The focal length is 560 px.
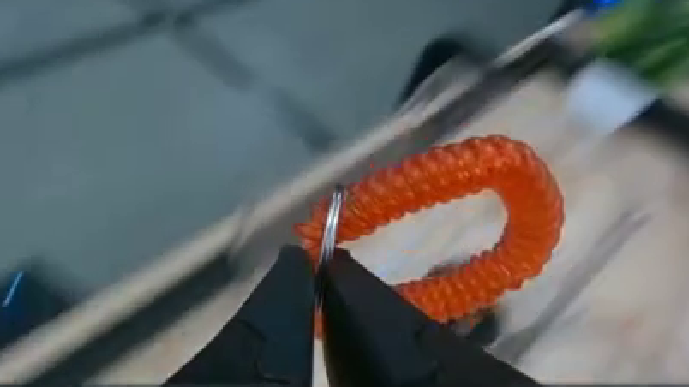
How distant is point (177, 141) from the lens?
1631 mm

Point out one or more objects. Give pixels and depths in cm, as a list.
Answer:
- orange keychain (444, 225): 46.8 cm

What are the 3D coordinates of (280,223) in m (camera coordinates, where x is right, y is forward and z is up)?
(-0.050, 0.419, -0.023)

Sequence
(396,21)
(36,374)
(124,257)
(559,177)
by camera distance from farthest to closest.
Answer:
1. (396,21)
2. (124,257)
3. (559,177)
4. (36,374)

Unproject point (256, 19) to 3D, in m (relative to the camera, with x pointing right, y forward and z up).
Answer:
(-0.357, 2.189, 0.700)

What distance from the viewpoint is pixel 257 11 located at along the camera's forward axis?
2.243 meters

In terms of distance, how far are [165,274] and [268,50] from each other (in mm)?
1821

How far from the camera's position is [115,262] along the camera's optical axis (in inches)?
51.56

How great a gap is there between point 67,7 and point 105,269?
45.95 inches

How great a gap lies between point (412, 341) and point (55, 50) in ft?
6.606

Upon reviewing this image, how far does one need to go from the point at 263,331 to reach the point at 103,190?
1.507 meters

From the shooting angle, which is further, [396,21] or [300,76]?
[396,21]

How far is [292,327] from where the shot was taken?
7.2 cm

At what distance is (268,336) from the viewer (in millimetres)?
69

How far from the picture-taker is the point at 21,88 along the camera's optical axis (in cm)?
158.9

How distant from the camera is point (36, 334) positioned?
0.999 ft

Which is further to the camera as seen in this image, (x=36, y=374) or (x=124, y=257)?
(x=124, y=257)

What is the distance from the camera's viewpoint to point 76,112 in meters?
1.592
